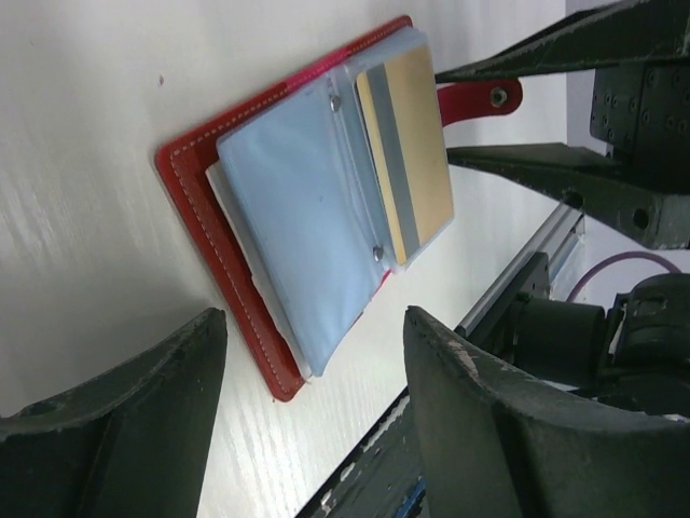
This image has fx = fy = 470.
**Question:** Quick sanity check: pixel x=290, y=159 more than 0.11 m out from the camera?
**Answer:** Yes

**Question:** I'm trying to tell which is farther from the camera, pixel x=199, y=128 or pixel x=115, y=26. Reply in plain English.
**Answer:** Pixel x=199, y=128 is further.

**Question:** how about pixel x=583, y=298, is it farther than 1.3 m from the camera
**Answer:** No

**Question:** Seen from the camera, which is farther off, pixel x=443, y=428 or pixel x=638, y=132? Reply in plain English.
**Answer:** Pixel x=638, y=132 is the farther one.

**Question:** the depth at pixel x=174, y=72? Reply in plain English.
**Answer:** Depth: 0.131 m.

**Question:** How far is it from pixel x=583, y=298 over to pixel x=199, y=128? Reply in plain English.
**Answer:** That's roughly 0.616 m.

